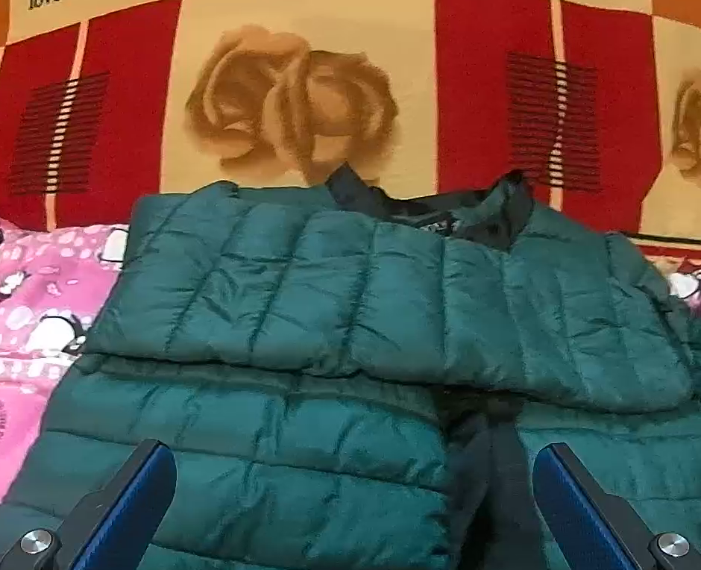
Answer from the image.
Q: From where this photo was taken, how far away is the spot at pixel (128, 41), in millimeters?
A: 414mm
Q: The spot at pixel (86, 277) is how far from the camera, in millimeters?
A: 343mm
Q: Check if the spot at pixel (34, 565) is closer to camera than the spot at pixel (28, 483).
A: yes
